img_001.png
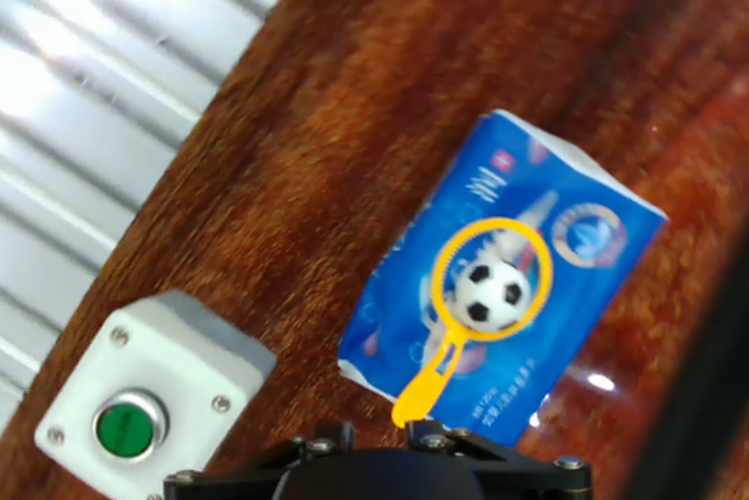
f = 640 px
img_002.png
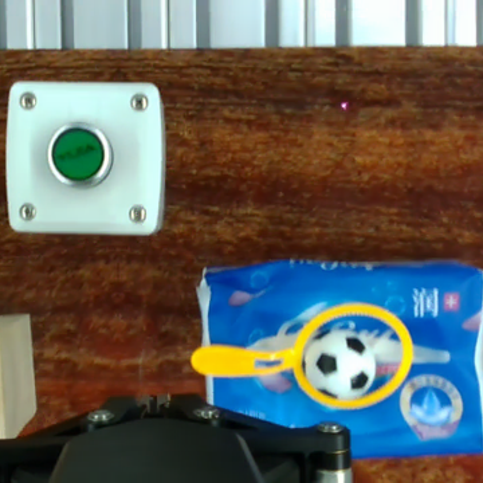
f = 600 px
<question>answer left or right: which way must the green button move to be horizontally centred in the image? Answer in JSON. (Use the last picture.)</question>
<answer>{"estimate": "right"}</answer>
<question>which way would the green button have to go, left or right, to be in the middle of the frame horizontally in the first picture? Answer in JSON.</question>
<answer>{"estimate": "right"}</answer>
